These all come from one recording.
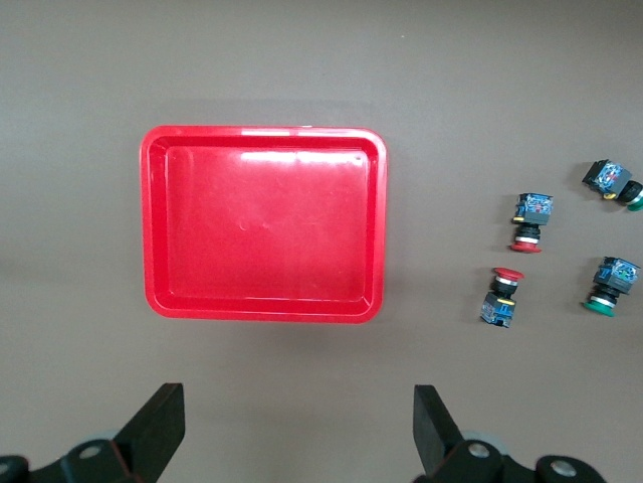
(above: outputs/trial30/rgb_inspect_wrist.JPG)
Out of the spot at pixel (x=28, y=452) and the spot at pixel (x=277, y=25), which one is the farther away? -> The spot at pixel (x=28, y=452) is the more distant one.
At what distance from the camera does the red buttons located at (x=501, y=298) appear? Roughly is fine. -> Somewhere near 540 millimetres.
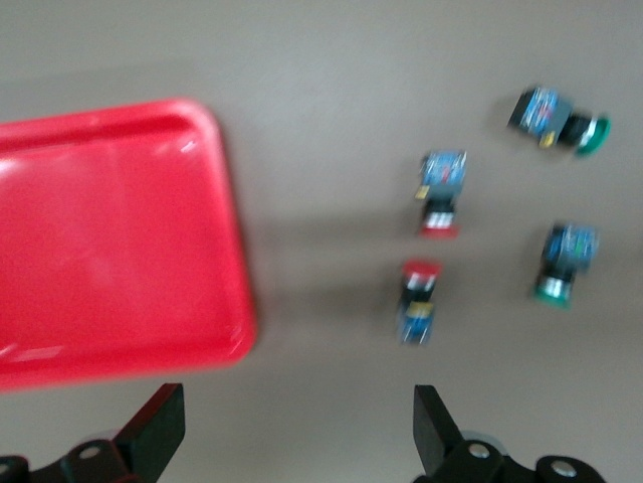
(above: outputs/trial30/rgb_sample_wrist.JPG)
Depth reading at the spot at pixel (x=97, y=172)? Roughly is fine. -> The spot at pixel (x=97, y=172) sits about 383 millimetres away.
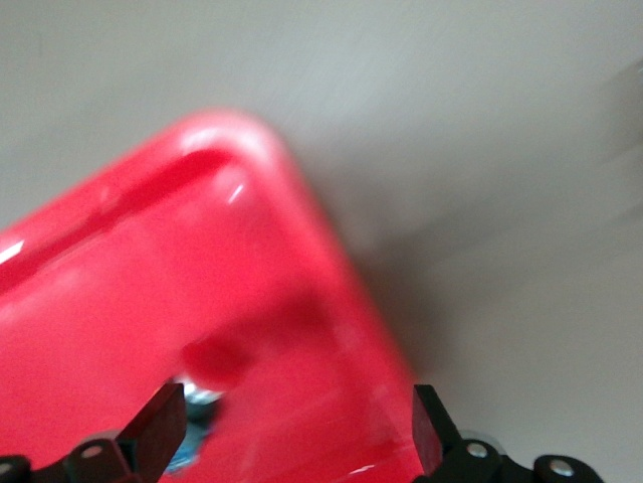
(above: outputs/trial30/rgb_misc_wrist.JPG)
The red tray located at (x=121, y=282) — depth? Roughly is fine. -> 225 millimetres from the camera.
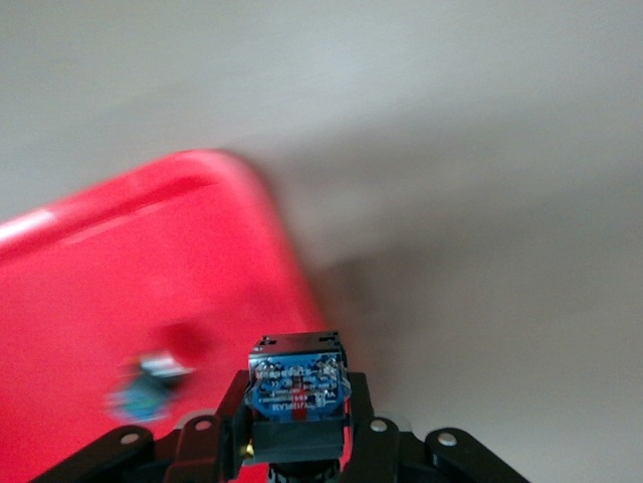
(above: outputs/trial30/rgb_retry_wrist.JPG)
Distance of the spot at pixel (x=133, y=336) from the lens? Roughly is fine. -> 291 millimetres from the camera.
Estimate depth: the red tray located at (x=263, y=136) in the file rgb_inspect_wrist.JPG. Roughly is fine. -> Around 520 millimetres.
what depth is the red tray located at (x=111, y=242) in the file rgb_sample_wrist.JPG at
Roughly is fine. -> Somewhere near 401 millimetres.
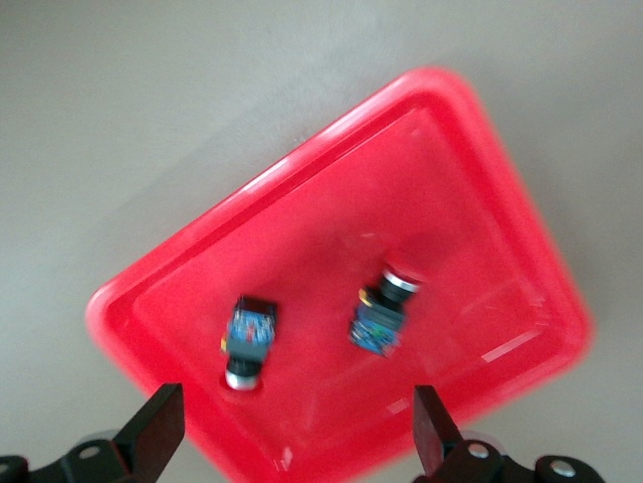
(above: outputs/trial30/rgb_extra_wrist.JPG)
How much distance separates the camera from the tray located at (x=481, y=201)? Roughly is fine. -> I'd say 301 millimetres.
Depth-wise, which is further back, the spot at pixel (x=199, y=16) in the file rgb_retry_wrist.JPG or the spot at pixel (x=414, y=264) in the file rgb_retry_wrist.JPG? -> The farther one is the spot at pixel (x=414, y=264) in the file rgb_retry_wrist.JPG.
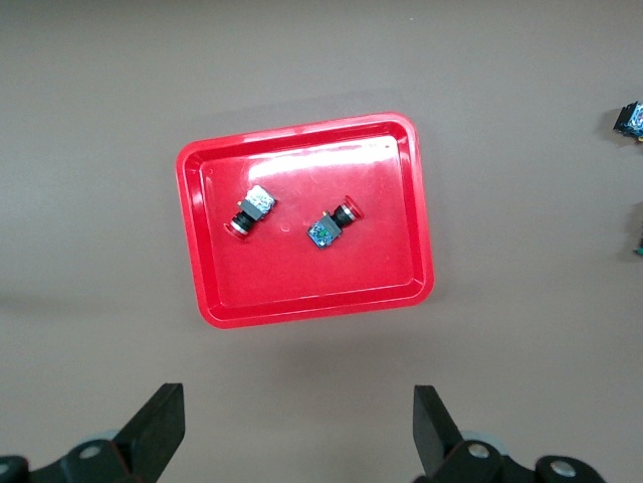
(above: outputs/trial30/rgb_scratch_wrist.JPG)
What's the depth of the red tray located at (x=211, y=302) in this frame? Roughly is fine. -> Estimated at 562 millimetres.
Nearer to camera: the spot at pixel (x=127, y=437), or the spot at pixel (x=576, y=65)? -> The spot at pixel (x=127, y=437), by the look of it.
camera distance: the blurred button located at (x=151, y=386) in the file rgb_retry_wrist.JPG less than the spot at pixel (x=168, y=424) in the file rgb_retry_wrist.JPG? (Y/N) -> Y.
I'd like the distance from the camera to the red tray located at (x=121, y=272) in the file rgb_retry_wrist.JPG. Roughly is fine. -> Approximately 273 millimetres.
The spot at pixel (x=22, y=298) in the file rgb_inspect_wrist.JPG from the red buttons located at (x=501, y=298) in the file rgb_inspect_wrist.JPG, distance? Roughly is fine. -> I'd say 710 millimetres.
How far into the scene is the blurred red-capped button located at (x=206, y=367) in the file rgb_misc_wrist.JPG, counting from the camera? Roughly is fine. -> Estimated at 236 millimetres.
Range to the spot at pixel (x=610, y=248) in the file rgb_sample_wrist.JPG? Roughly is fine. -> The spot at pixel (x=610, y=248) in the file rgb_sample_wrist.JPG sits about 403 millimetres away.
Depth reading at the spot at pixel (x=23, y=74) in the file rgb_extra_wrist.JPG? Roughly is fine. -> About 282 millimetres.
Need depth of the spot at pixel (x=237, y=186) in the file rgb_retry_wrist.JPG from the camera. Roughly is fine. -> Close to 239 millimetres.
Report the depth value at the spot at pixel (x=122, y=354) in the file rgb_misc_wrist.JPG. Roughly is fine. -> Maybe 238 millimetres.
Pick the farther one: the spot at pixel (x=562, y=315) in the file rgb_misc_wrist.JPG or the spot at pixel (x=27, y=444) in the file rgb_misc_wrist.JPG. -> The spot at pixel (x=27, y=444) in the file rgb_misc_wrist.JPG, by depth.
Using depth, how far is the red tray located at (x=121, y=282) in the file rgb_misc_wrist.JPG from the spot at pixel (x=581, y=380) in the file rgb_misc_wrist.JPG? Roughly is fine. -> roughly 283 millimetres
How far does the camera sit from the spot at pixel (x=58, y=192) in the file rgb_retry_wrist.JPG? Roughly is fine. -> Around 262 millimetres.
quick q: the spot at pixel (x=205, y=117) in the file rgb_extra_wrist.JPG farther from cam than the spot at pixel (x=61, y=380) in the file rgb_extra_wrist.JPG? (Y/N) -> N.
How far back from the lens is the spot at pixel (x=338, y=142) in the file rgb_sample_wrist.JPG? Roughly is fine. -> I'd say 380 millimetres.
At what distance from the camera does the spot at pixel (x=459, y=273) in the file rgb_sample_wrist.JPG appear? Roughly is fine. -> Roughly 412 millimetres from the viewpoint.
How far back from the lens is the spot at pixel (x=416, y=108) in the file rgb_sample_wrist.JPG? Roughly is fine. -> Maybe 371 millimetres.
